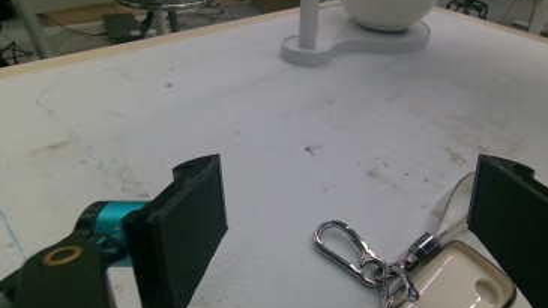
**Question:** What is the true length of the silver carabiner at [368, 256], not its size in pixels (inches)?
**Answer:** 2 inches

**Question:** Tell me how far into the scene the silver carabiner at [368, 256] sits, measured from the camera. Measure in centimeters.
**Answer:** 18 centimeters

